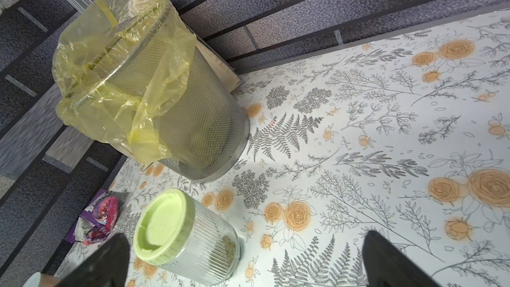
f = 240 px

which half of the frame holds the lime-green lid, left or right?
left

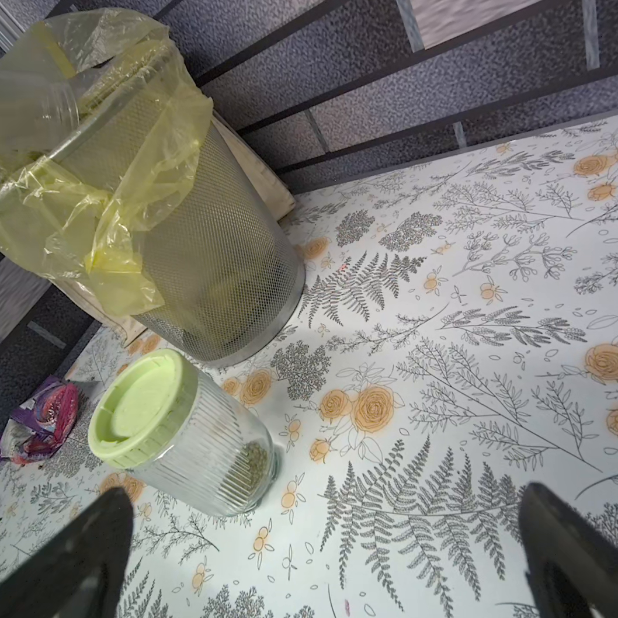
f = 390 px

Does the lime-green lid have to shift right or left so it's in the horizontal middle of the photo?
right

